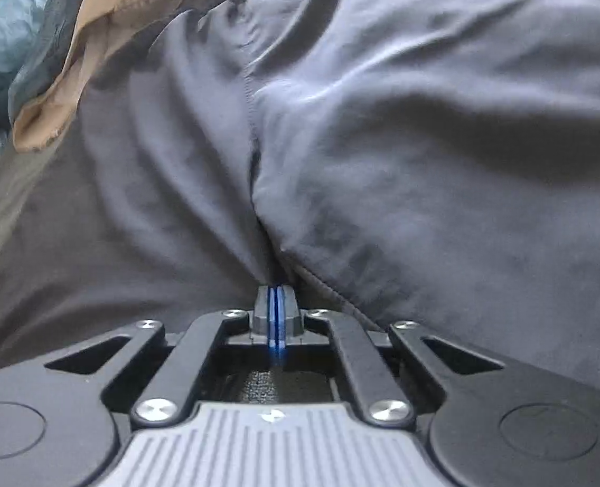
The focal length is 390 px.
How much distance separates the camera from the trousers located at (424,114)? (Unit: mm) A rough figure will do. Leave out the unit.

142

Where along the depth axis is the surface at (14,204), counting from the camera? (Unit: mm) A rough figure will do. Leave out the unit.

374

Work out how far the surface at (146,455) is from the camera's viewpoint. (Unit: mm) A rough figure will do. Leave out the unit.

49

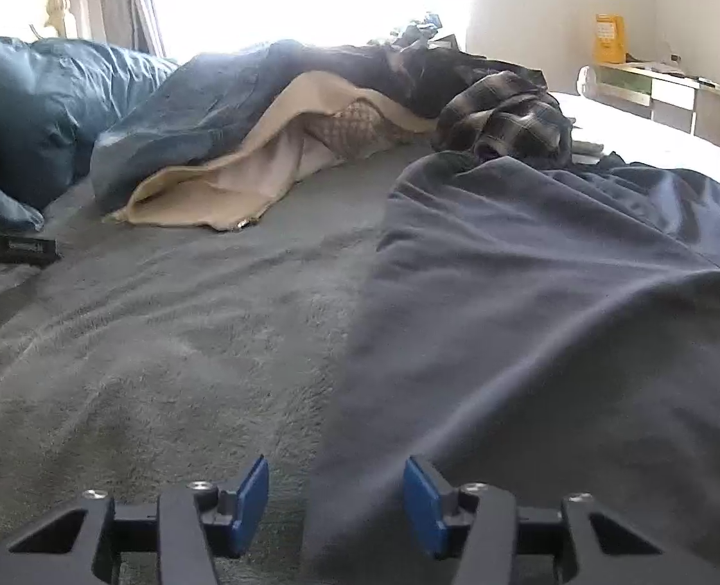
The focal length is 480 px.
How much distance separates the camera from the beige-lined garment located at (236,177)? (Unit: mm) A rough figure will do. Leave out the unit.

517

Where along the depth axis is the dark navy garment located at (555,313), counting from the camera? (Unit: mm) A rough figure will do. Leave out the unit.

265

Work out how far the desk located at (672,87) is from the camera's viewpoint. (Unit: mm) A rough figure will do. Leave out the unit.

1636

